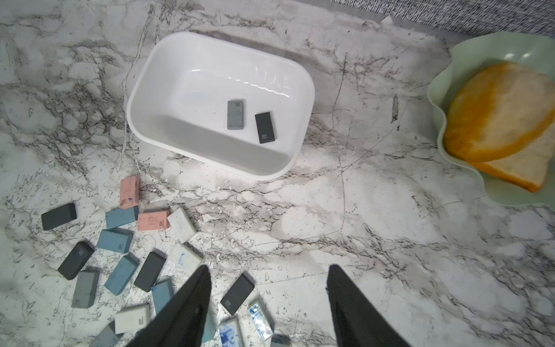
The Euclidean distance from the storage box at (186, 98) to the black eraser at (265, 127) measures 15 centimetres.
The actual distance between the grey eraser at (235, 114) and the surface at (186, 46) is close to 12 centimetres.
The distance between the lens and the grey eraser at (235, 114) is 32 centimetres.
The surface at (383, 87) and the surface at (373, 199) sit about 18 centimetres from each other.
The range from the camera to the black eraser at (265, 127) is 31 centimetres.
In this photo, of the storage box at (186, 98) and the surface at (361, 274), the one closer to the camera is the surface at (361, 274).
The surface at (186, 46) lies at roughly 30 centimetres from the camera.
